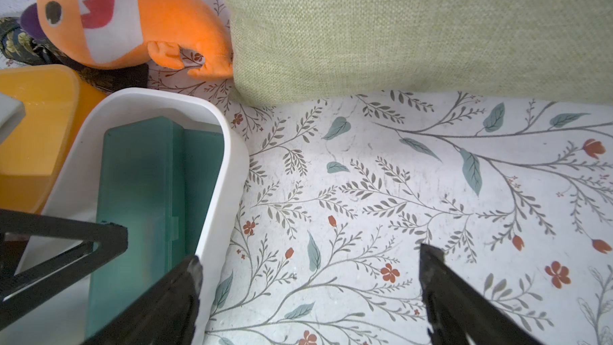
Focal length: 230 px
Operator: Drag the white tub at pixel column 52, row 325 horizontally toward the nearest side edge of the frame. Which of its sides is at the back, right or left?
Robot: right
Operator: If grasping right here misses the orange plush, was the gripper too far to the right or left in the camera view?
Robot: right
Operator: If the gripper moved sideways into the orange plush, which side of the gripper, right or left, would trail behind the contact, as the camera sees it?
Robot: right
